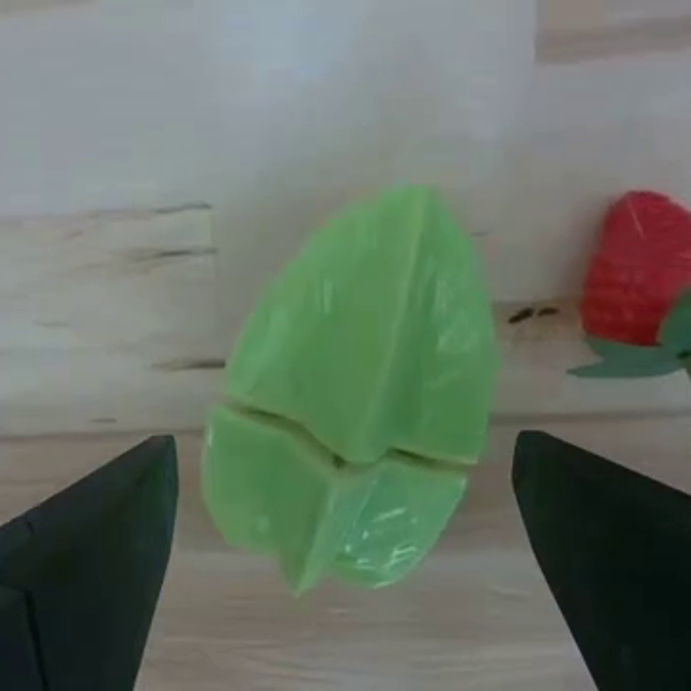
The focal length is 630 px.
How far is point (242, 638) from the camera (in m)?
0.165
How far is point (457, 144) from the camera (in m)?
0.131
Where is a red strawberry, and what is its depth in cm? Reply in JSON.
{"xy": [672, 283], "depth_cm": 10.9}
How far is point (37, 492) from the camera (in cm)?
16.1
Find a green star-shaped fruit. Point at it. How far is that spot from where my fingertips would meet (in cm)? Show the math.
Where the fingertips would meet: pixel (349, 456), depth ≈ 10.9 cm
Green star-shaped fruit: pixel (357, 390), depth ≈ 10.2 cm
Ahead = object depth − fingertip depth = 10.2 − 10.9 = -0.7 cm
Right of the fingertips ≈ 0.1 cm
Down from the fingertips ≈ -1.2 cm
Total distance = √(ahead² + right² + down²) = √((-0.7)² + 0.1² + (-1.2)²) = 1.4 cm
